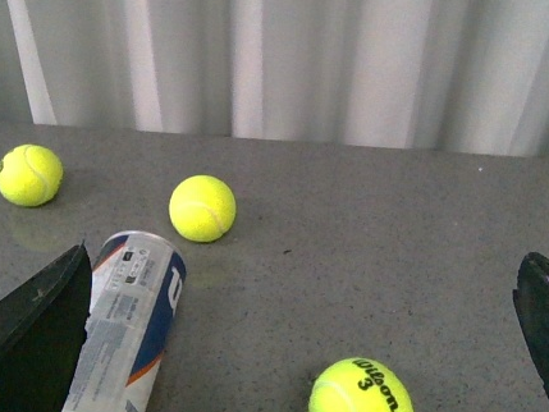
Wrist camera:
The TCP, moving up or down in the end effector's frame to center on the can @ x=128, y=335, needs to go 8.1 inches down.
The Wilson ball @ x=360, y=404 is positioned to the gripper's right.
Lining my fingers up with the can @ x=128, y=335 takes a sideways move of 3.6 inches left.
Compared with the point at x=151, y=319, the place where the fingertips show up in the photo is higher.
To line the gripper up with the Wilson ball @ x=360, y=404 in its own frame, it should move 2.1 inches right and 8.2 inches down.
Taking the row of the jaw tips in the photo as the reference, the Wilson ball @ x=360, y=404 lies below it.
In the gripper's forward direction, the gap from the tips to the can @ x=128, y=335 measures 6.0 inches.
